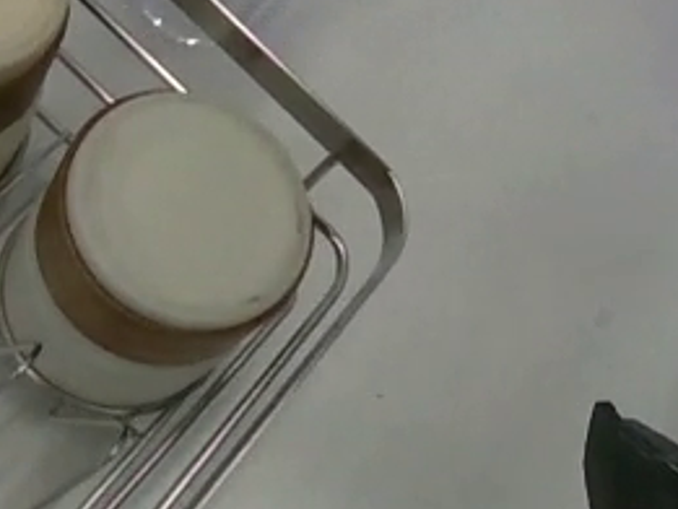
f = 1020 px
pixel [35, 333] depth (centimeters): 29
viewer distance to pixel [629, 447] (centimeters): 13
camera range to pixel [336, 128] (centimeters): 29
pixel [253, 372] z distance from camera (centimeters): 37
d(pixel [531, 346], pixel [35, 333]) (centimeters): 22
pixel [531, 346] observed depth (centimeters): 43
estimated depth of pixel [133, 125] (centimeters): 26
